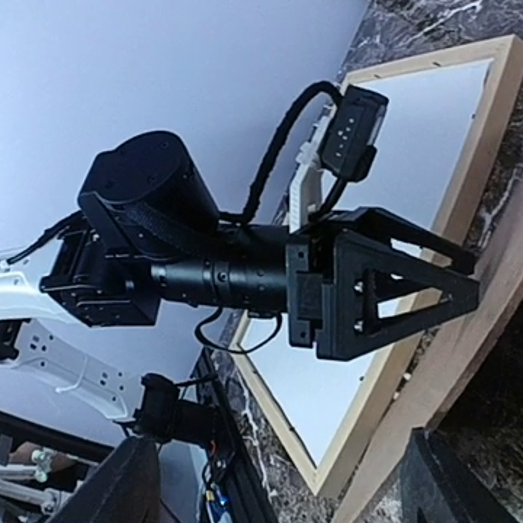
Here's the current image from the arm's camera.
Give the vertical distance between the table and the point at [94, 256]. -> Approx. 0.262 metres.
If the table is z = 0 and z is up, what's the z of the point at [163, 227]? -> Approx. 0.235 metres.
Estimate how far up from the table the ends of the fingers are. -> Approx. 0.224 metres.
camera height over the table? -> Approx. 0.276 metres.
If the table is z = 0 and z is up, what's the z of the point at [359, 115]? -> Approx. 0.163 metres.
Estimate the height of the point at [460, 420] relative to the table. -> Approx. 0.000 metres.
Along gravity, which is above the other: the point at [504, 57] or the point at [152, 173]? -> The point at [152, 173].
